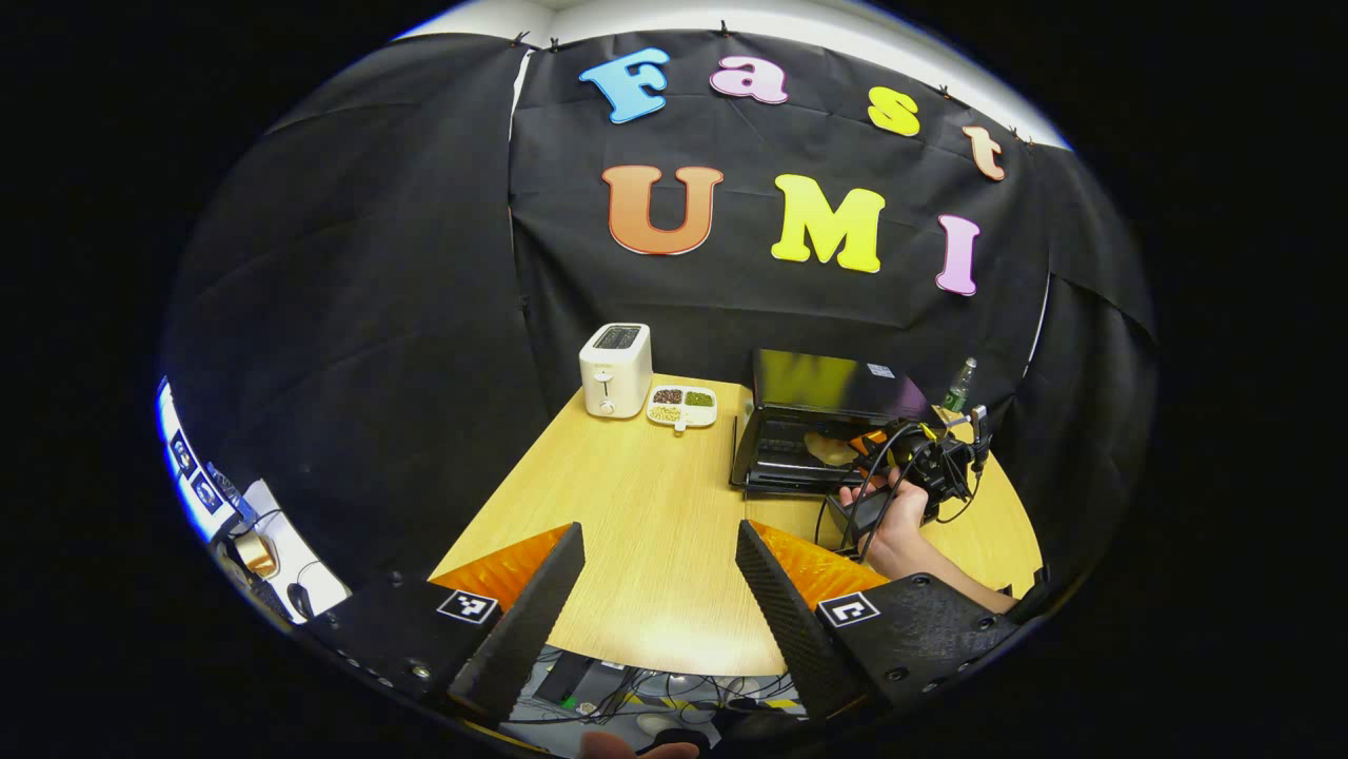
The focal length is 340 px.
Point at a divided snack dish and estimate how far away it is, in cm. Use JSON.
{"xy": [681, 407], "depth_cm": 69.4}
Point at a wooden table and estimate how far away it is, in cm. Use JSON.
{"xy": [642, 506], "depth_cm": 47.5}
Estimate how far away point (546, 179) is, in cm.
66.1
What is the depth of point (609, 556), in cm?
39.0
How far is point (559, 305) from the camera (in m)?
0.851
